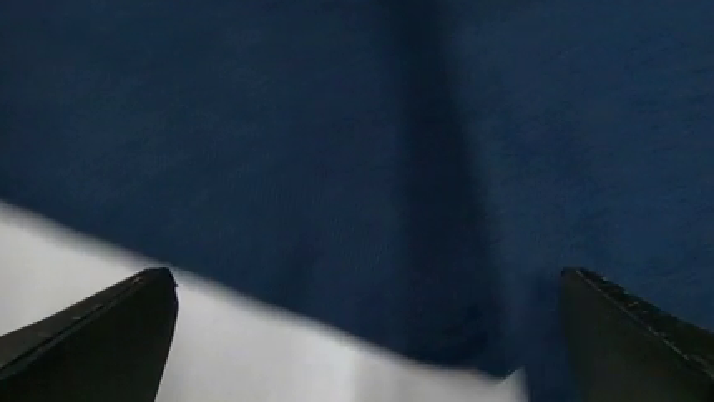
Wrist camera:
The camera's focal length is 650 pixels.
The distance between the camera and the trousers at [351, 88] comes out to 23.1cm.
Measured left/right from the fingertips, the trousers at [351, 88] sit 0.6cm to the left.
